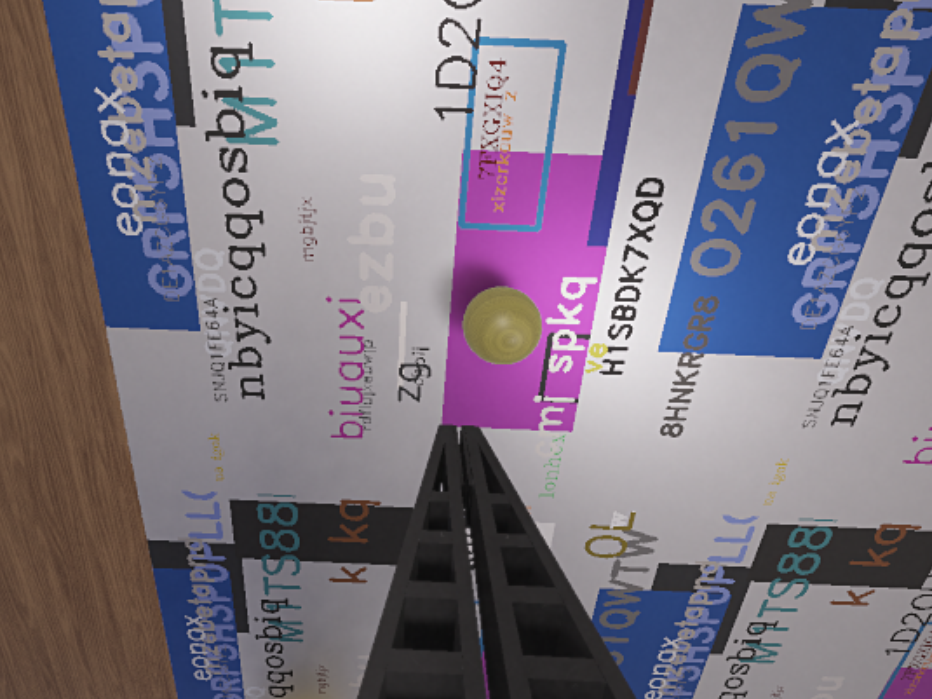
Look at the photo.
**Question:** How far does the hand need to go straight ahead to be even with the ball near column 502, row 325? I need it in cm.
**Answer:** 11 centimetres

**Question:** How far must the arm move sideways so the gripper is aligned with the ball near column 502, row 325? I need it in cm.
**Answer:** 3 centimetres to the right

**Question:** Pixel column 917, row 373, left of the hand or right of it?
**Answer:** right

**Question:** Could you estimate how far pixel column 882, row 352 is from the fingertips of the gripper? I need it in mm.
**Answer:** 319 millimetres

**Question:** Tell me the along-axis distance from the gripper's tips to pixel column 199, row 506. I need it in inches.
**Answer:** 6 inches

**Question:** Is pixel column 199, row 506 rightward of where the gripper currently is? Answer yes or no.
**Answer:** no

